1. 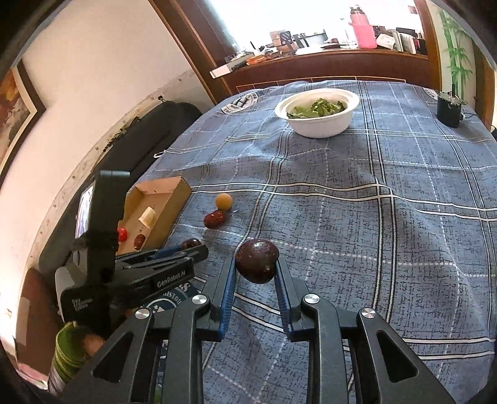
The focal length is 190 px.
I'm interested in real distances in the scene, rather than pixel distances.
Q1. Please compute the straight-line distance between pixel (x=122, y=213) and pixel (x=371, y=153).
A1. approximately 30 cm

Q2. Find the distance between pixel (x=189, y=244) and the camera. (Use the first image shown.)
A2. approximately 23 cm

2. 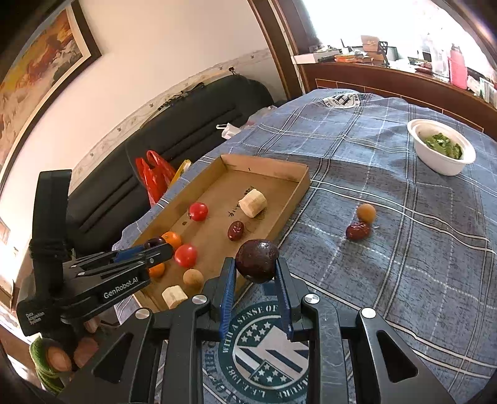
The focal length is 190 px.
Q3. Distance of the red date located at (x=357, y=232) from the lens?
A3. approximately 20 cm

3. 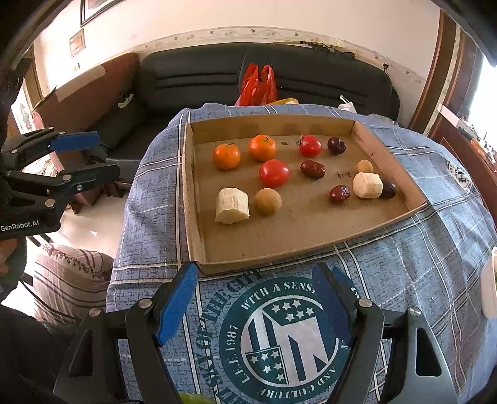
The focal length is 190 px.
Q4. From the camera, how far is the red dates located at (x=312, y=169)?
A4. approximately 22 cm

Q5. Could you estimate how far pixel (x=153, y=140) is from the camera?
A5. approximately 27 cm

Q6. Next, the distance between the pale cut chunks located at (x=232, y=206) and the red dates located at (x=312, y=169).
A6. approximately 12 cm

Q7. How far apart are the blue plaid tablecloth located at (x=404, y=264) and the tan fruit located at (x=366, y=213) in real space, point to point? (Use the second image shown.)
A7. approximately 8 cm

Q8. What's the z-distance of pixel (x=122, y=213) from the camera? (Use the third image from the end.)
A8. approximately 12 cm

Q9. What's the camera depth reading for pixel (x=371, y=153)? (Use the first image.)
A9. approximately 23 cm

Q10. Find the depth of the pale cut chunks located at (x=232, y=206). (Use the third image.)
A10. approximately 17 cm

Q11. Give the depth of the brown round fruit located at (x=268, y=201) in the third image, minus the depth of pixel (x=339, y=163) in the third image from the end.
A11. -4 cm

